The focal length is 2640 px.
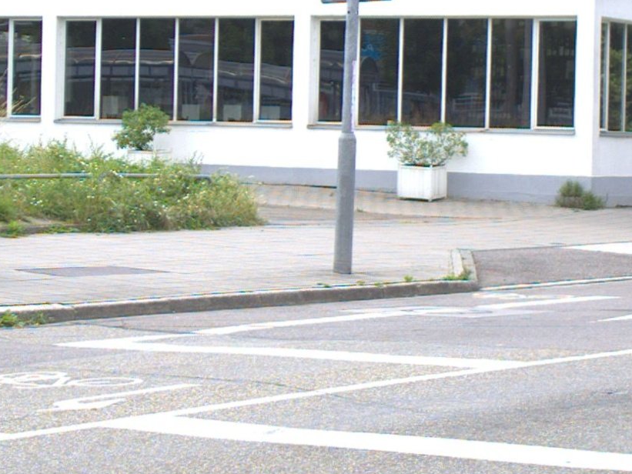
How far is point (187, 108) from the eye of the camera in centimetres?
3811

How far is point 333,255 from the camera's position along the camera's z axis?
83.3 ft

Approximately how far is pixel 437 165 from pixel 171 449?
24.3 meters

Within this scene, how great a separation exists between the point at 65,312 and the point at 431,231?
39.8 feet

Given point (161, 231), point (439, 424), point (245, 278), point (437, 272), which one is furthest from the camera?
point (161, 231)

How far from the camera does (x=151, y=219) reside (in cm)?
2742

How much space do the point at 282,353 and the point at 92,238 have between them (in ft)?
32.1

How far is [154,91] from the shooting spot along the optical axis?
127 feet

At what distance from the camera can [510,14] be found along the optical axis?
118 ft

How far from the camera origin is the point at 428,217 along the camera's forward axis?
33130mm

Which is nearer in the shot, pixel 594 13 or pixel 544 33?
pixel 594 13

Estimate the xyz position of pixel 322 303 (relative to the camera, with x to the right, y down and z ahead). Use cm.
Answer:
(5, 53, 2127)

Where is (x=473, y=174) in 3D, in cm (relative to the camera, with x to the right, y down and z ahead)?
(214, -85, 3620)

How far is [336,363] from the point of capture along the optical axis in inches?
615

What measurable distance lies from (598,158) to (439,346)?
18.7 metres

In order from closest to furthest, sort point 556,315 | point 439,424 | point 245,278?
point 439,424, point 556,315, point 245,278

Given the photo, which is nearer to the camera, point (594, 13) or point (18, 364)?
point (18, 364)

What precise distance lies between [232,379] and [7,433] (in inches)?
104

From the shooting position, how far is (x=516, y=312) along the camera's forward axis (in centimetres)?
2022

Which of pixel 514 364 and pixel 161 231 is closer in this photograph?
pixel 514 364

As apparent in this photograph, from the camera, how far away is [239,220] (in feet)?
94.0

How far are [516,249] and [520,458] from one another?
17.5 m

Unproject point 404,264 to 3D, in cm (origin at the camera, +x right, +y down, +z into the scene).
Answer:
(83, 25, 2475)
